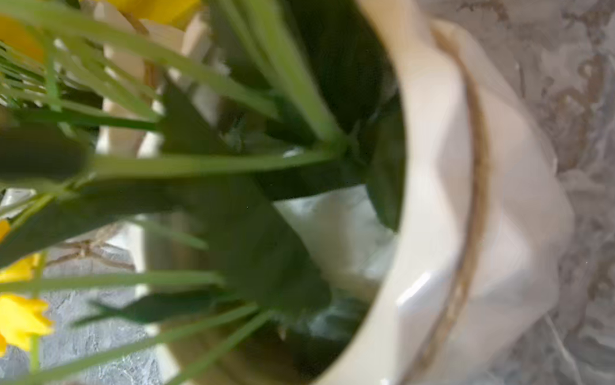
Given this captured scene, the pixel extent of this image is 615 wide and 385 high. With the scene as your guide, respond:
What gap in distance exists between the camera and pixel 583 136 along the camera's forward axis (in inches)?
4.05

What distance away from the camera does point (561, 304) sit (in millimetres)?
100

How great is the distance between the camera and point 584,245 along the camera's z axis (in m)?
0.099

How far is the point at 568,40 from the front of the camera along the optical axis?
4.27 inches

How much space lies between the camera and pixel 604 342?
0.094 metres

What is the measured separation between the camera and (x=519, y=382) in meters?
0.104

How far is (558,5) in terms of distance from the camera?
11.1 cm
